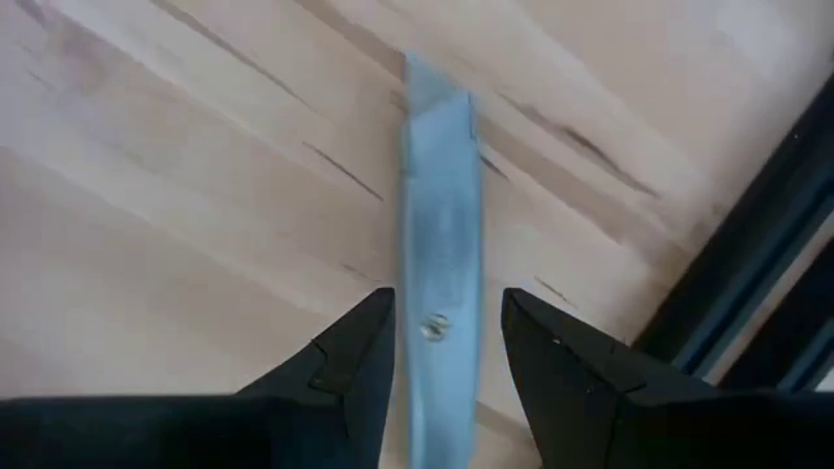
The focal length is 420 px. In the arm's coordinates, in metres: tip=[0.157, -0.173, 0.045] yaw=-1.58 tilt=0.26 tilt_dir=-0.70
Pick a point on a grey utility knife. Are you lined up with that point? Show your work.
Grey utility knife: pixel (437, 248)
Spot straight below the gripper: (424, 268)
Error right in the image ~ 0.004 m
Error up in the image ~ 0.007 m
Image right, in the arm's axes = (cos(yaw), sin(yaw)) = (cos(-1.58), sin(-1.58)) = (-0.009, -1.000)
Image up, in the arm's axes = (-sin(yaw), cos(yaw)) = (1.000, -0.009)
Move = error right * image right + error up * image up = 0.004 * (-0.009, -1.000) + 0.007 * (1.000, -0.009) = (0.007, -0.004) m
New position = tip + move = (0.157, -0.173) + (0.007, -0.004) = (0.164, -0.177) m
Distance to move = sqrt(0.007**2 + (-0.004)**2) = 0.008 m
Lined up (within 0.02 m)? 0.008 < 0.02, so yes
